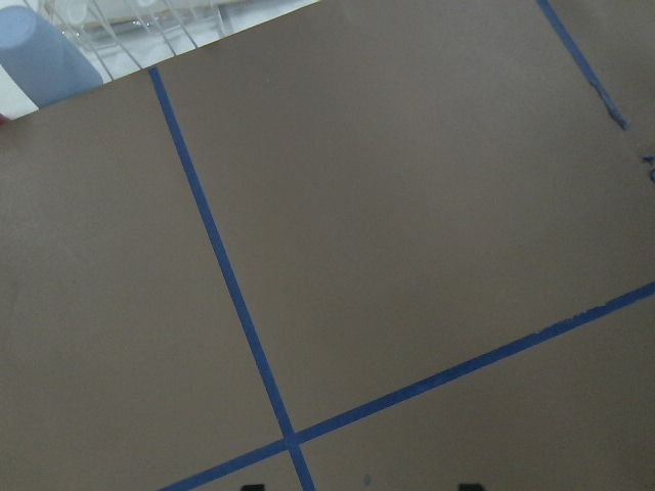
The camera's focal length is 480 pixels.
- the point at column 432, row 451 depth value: 40.5 cm
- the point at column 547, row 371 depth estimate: 41.4 cm
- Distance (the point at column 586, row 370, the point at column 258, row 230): 31.8 cm
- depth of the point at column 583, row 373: 41.2 cm
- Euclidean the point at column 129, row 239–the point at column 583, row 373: 43.0 cm
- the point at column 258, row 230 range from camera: 45.2 cm
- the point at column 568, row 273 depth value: 43.0 cm
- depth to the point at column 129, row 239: 45.6 cm
